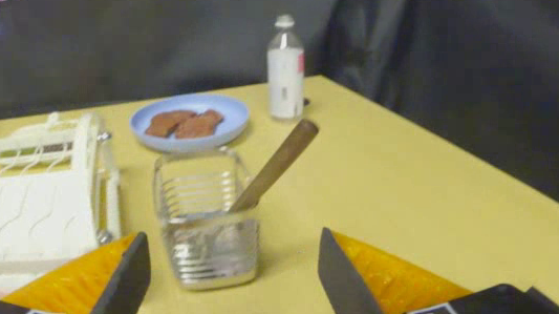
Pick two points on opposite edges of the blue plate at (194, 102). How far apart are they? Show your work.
True span ≈ 18.9 cm
Edge pixels: (133, 129), (247, 116)
Span in the image = √((247 - 133)² + (129 - 116)²) = 115 px
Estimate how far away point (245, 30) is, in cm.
79.6
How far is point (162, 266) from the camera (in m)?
0.270
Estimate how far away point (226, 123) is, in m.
0.553
